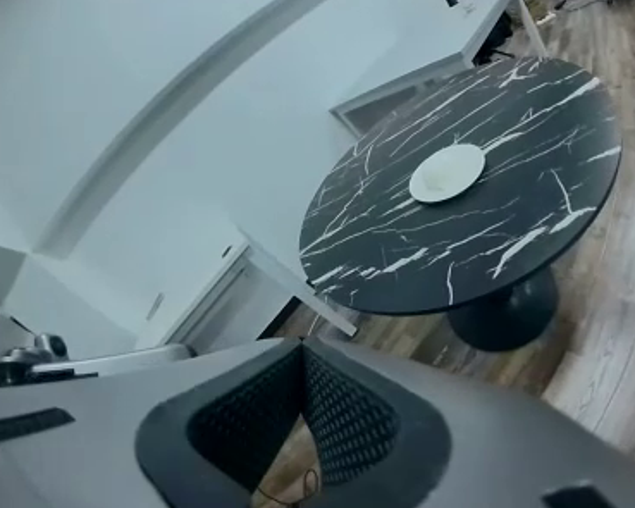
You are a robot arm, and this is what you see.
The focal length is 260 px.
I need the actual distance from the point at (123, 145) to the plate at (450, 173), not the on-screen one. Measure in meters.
1.497
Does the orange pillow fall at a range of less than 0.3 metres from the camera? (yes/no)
No orange pillow visible
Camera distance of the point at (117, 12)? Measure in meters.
0.788
